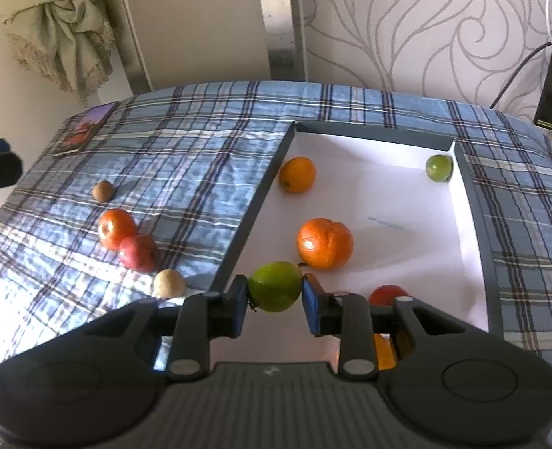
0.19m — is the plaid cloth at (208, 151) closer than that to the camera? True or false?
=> False.
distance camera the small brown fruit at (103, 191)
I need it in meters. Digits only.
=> 0.295
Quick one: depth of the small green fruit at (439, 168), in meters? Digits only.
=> 0.252
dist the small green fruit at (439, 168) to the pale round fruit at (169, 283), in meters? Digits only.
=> 0.258
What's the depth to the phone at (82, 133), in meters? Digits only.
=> 0.428
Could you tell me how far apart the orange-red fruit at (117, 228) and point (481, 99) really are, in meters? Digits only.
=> 0.627
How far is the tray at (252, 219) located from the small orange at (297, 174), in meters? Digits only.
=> 0.067
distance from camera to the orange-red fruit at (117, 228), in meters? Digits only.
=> 0.234
